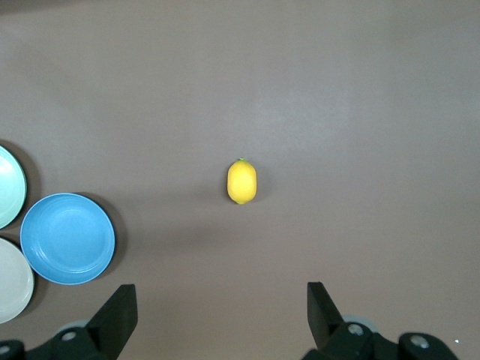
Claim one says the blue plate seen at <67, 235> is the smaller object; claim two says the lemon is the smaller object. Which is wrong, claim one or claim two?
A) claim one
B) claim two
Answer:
A
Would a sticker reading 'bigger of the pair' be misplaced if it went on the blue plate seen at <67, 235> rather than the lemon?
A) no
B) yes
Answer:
A
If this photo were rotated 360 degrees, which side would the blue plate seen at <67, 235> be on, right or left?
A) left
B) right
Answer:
A
